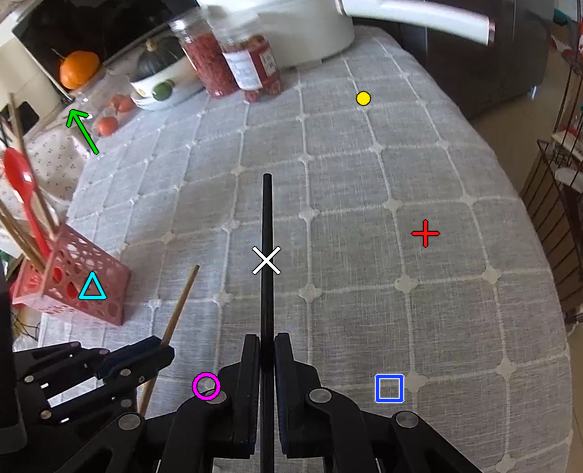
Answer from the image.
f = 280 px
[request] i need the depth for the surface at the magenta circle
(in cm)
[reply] 18.3 cm
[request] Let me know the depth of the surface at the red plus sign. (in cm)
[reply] 20.4 cm
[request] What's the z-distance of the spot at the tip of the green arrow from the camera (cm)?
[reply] 44.7 cm
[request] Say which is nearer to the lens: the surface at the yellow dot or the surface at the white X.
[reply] The surface at the white X
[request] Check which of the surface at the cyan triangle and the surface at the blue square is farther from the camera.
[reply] The surface at the cyan triangle
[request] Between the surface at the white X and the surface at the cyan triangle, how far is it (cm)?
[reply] 18.1 cm
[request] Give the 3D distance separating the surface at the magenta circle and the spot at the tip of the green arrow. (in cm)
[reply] 65.2 cm
